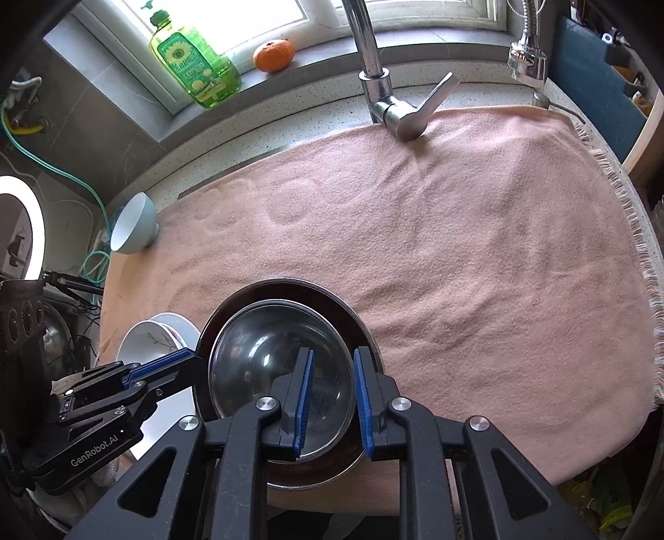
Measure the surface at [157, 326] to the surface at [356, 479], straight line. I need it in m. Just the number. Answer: 0.247
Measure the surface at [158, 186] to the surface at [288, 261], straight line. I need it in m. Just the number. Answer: 0.489
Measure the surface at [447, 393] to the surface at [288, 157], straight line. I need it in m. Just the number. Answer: 0.319
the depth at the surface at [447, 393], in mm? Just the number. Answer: 178
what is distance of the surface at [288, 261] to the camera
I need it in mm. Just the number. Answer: 248
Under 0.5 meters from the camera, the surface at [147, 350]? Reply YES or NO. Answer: YES
